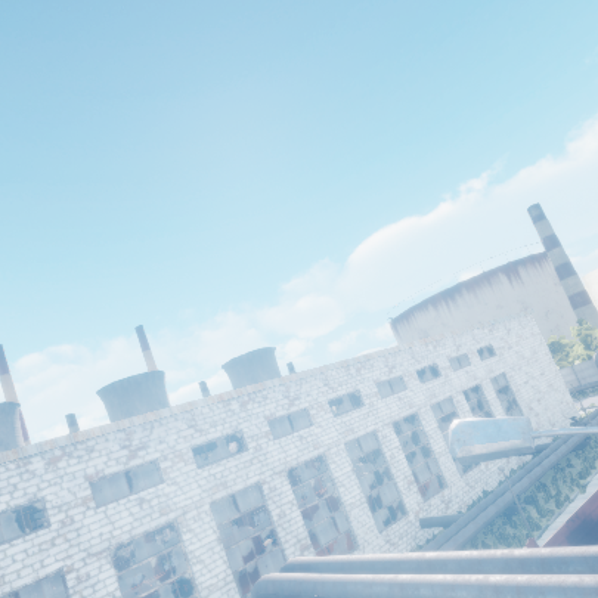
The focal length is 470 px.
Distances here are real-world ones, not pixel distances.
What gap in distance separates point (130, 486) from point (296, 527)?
18.4 metres

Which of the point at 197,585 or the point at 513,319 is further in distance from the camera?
the point at 513,319

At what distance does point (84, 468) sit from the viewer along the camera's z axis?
16.7 metres

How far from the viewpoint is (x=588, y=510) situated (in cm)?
1430

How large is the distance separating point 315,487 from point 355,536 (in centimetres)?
2294

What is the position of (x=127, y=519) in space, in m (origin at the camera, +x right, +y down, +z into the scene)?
(-6.60, 8.57, 16.82)

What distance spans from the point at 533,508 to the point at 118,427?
72.5ft

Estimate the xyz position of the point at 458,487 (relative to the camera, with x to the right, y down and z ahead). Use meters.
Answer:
(10.23, 12.51, 30.02)

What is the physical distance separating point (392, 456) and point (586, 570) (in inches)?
835

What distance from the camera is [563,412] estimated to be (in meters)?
44.0

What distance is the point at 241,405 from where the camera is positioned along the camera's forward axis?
73.6ft

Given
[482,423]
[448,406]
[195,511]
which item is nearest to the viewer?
[482,423]

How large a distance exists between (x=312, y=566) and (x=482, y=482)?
24.6 metres

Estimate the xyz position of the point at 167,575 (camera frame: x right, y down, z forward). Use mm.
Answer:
(-8932, 18925, 29423)

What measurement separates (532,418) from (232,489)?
29935mm

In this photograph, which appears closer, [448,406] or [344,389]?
[344,389]

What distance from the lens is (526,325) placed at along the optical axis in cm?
4685

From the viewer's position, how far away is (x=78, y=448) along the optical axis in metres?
16.9

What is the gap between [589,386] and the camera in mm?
58324

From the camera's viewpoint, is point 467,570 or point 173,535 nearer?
point 467,570

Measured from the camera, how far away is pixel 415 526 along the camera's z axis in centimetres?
2615

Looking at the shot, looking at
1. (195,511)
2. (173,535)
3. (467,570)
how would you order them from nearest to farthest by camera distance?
1. (467,570)
2. (195,511)
3. (173,535)

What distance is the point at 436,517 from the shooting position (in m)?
25.8
